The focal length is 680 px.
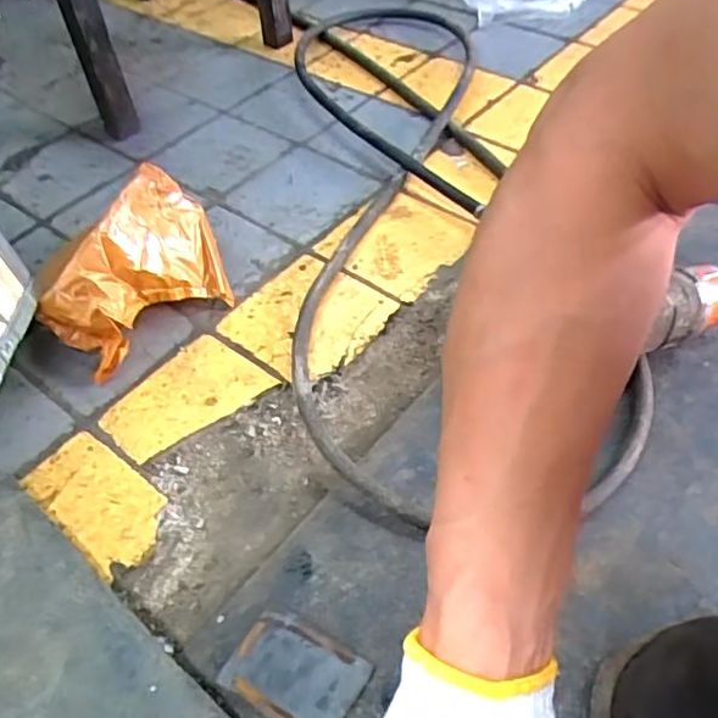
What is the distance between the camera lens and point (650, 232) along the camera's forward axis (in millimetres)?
278

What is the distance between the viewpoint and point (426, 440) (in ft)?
2.098

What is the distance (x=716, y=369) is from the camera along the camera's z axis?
0.654 m

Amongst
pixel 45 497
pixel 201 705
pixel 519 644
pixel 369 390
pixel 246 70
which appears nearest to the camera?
pixel 519 644

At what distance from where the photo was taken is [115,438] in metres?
0.648

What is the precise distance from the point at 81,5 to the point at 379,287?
0.504 meters

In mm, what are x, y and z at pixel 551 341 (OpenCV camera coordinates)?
(77, -7, 269)

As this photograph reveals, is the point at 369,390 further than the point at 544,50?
No

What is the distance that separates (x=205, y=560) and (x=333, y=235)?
39.4 cm

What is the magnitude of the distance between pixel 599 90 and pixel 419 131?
66.3 cm

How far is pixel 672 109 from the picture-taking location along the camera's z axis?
9.45 inches

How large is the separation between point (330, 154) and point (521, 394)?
72.6 cm

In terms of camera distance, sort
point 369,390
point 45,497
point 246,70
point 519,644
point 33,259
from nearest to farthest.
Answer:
point 519,644 < point 45,497 < point 369,390 < point 33,259 < point 246,70

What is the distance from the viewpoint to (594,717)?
17.85 inches

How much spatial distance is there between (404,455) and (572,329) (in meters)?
0.380

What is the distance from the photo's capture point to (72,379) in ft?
2.266

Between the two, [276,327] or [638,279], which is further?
[276,327]

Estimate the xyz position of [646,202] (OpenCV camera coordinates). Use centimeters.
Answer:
(11.6, -6.3, 27.2)

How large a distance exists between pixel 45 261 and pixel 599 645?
696 millimetres

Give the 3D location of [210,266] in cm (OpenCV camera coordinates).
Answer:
(-15.4, -9.6, 72.0)

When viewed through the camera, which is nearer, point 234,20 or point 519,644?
point 519,644

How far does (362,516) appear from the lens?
0.593 meters

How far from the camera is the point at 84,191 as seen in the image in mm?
908
